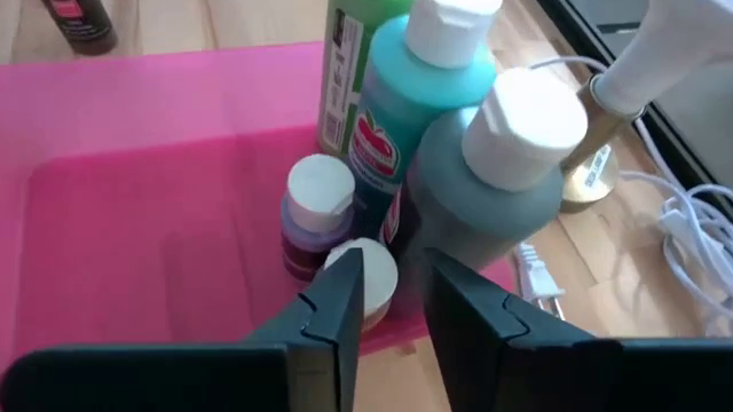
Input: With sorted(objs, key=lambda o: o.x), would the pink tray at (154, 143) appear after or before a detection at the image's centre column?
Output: before
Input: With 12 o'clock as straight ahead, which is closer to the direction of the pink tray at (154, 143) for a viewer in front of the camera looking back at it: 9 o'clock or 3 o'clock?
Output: 3 o'clock
